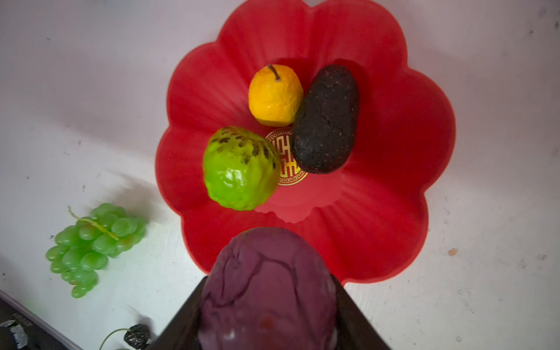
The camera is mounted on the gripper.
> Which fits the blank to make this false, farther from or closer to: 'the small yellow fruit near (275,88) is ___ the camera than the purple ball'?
closer to
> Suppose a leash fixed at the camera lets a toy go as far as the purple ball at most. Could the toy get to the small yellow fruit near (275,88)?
no
